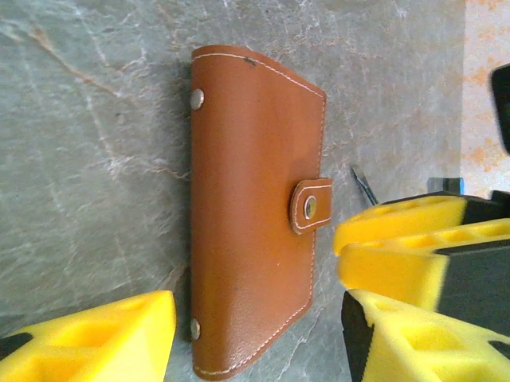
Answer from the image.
Q: In this image, how far are the gripper's fingertips from the brown card holder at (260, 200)? Reply in plain English.
A: The Euclidean distance from the gripper fingertips to the brown card holder is 34 mm.
